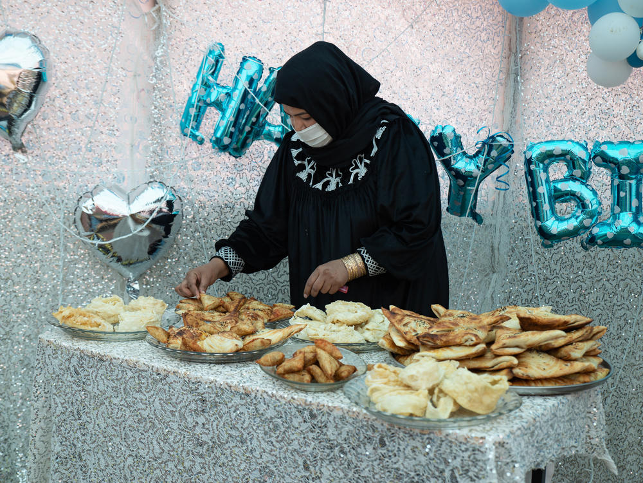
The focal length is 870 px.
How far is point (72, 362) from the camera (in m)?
2.365
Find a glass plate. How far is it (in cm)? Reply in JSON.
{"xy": [538, 389], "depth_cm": 182.0}
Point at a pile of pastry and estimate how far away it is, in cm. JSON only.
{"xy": [503, 342], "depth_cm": 184.1}
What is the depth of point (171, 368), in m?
2.101
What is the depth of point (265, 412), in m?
1.939
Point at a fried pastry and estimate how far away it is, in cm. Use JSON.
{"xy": [546, 366], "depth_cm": 185.5}
